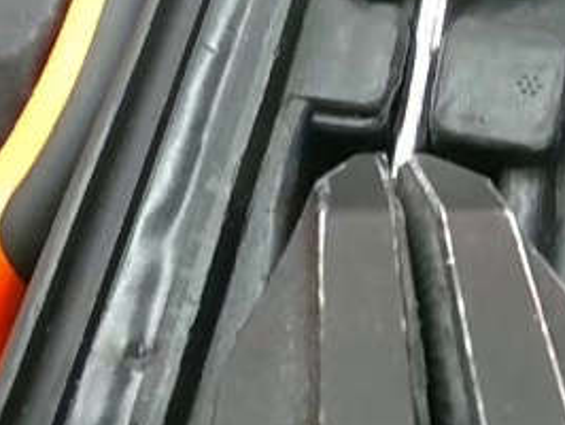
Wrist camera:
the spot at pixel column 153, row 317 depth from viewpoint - 9.8 centimeters
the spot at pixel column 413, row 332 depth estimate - 6.7 centimeters
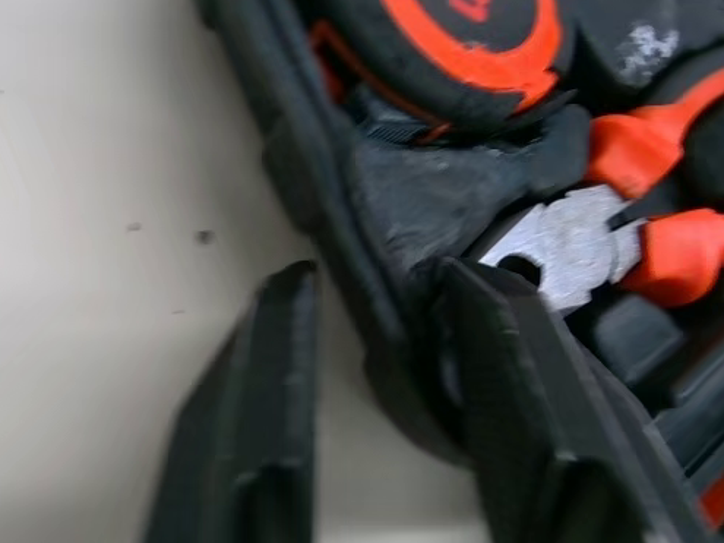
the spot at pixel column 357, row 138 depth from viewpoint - 9.7 centimeters
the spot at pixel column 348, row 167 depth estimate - 9.4 centimeters
